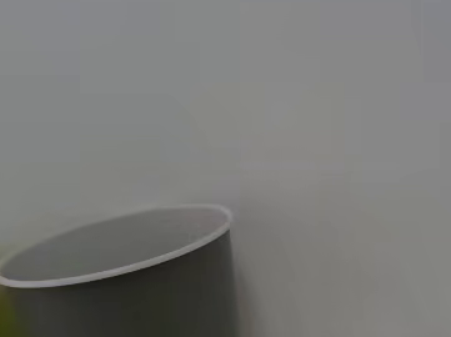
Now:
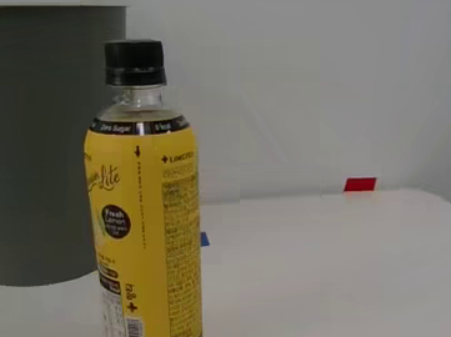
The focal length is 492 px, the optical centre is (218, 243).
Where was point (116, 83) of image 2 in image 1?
out of view
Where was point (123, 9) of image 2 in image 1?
[226, 235]
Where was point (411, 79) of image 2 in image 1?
out of view
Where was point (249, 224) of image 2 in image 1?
out of view
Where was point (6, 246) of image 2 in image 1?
out of view
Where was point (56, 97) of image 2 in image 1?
out of view
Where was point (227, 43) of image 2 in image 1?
[344, 213]
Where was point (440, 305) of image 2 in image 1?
out of view
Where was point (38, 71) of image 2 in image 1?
[141, 323]
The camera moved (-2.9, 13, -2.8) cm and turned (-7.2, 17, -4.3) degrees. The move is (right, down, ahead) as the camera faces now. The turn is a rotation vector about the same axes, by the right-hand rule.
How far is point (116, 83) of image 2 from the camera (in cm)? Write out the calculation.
Match in image 1: out of view, so can't triangulate
Depth by eye ≈ 25.0 cm
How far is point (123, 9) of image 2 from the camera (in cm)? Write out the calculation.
Match in image 1: (226, 235)
Lens distortion: small
Without the rotation = (226, 235) rotated by (7.2, -17, 4.3) degrees = (79, 166)
Parallax in y = 166 - 9 = 157 px
Pixels from centre = 166 - 243 = -77 px
Depth = (focal length · move down - pixels from centre · move ahead) / parallax = (492 · 13 - (-77) · (-2.8)) / 157 = (6396 - 215.6) / 157 = 6180.4 / 157 = 39.4 cm
